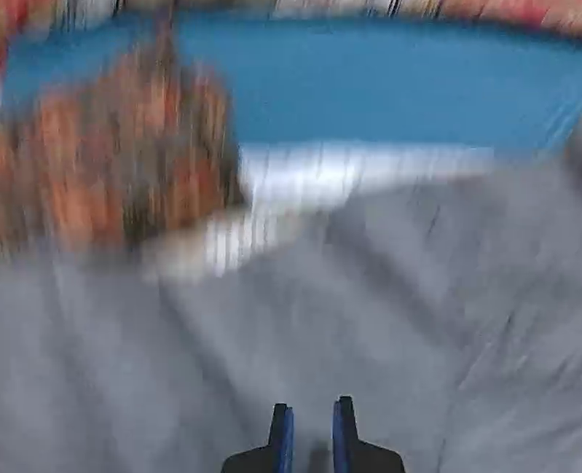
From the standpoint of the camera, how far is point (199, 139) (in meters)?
0.251

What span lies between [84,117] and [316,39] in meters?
0.257

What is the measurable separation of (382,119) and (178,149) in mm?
161

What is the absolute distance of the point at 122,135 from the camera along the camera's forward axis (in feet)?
0.836

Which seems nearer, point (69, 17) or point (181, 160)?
point (181, 160)

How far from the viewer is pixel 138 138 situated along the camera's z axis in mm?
252

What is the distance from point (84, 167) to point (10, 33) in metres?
0.407

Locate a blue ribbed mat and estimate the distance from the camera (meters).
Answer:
[381,87], 0.365 meters

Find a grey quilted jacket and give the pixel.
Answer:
(527, 356)

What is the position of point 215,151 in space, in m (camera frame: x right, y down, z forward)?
(-0.043, -0.049, 0.253)

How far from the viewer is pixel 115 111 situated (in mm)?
278

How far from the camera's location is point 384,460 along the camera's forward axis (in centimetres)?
8.5

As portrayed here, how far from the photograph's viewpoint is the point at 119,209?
225 mm

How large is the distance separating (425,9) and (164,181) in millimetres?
388

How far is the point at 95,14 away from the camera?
1.555ft

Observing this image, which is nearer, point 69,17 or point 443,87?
point 443,87

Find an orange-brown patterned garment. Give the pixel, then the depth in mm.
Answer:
(53,174), 239 mm

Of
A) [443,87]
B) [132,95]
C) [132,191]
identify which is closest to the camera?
[132,191]

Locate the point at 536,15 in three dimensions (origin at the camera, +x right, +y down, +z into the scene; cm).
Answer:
(29.2, -28.4, 44.2)

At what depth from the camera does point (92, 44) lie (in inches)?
18.62
